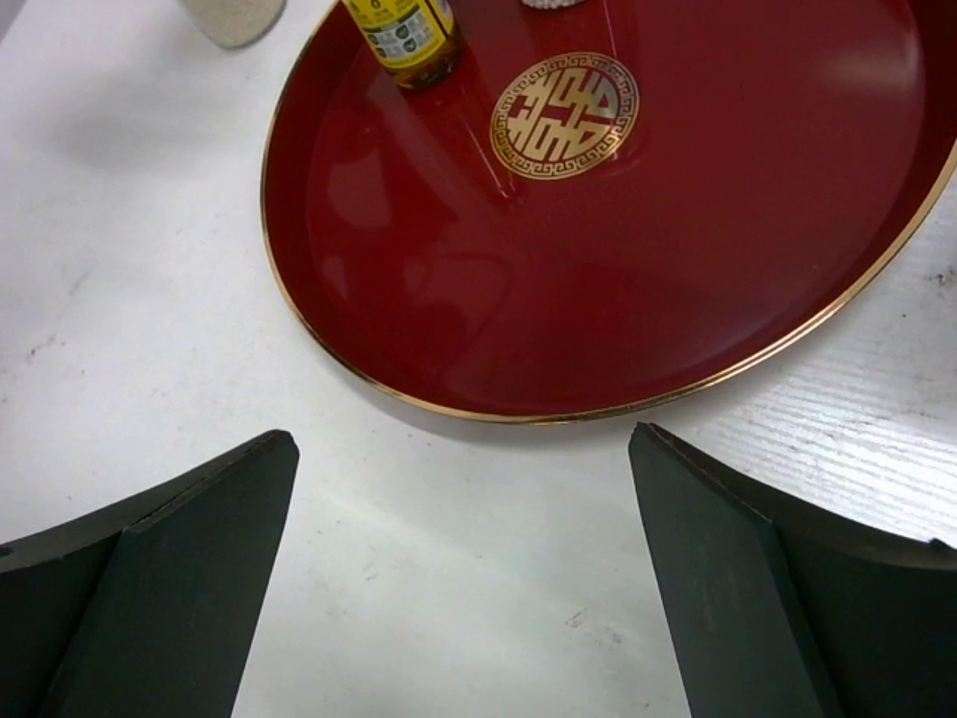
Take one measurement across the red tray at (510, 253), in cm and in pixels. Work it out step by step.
True span ≈ 27.2 cm
Edge pixels: (263, 210), (927, 210)
Span in the image = 927 - 263 = 664 px
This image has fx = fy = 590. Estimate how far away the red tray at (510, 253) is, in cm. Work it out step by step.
Distance = focal length × true span / span in the image = 590 × 27.2 / 664 = 24.2 cm
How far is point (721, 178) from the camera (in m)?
0.233
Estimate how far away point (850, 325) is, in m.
0.204
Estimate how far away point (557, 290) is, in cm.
24.4
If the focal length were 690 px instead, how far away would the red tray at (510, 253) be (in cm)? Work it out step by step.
Distance = focal length × true span / span in the image = 690 × 27.2 / 664 = 28.3 cm
